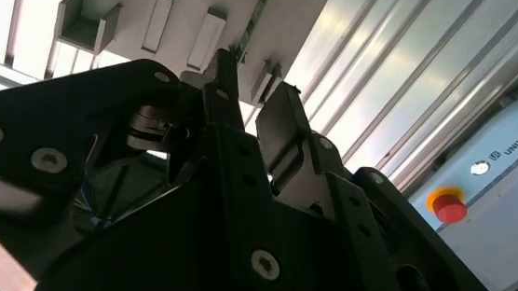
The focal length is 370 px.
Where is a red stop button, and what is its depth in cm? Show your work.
Pixel: (450, 210)
Opposite edges: (438, 196), (459, 221)
Size in the image = sqrt((459 - 438)^2 + (221 - 196)^2) = 33 px
Physical size: about 3.2 cm
Distance from the camera = focal length * physical size / size in the image = 370 * 3.2 / 33 = 35.9 cm
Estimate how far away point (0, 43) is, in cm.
35.0
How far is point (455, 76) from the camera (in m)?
0.344
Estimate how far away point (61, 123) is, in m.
0.080
